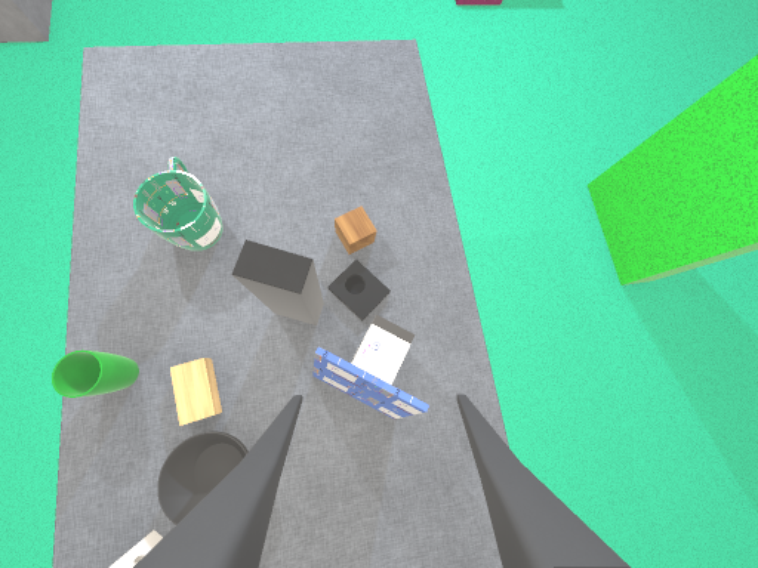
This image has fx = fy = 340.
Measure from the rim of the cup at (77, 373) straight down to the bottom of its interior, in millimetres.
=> 72 millimetres.
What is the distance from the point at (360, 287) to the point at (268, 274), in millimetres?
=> 215 millimetres.
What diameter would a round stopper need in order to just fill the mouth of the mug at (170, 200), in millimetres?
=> 76 millimetres.
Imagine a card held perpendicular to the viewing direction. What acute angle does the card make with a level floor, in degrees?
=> 16°.
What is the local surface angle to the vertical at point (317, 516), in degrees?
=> 90°.
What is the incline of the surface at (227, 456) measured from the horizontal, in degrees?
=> 0°.
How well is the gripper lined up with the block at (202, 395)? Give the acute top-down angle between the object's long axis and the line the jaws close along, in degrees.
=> 73°.
